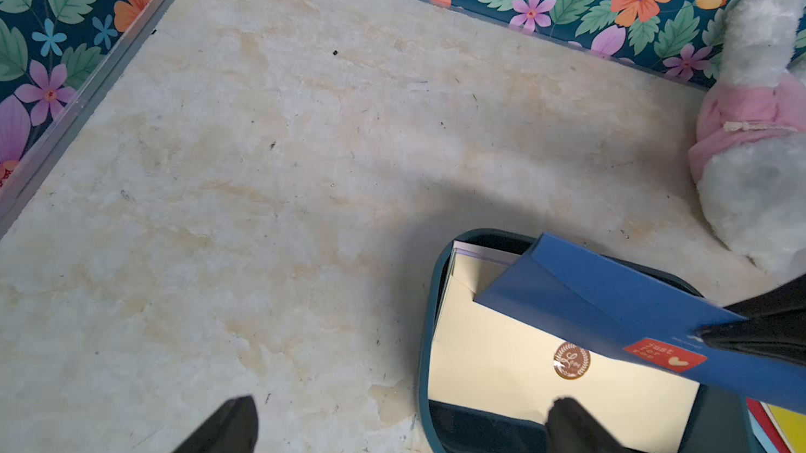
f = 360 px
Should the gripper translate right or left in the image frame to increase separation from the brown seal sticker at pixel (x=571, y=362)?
left
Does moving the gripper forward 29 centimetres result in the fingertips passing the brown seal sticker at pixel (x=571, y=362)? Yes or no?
Yes.
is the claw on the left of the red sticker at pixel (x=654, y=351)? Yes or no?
Yes.
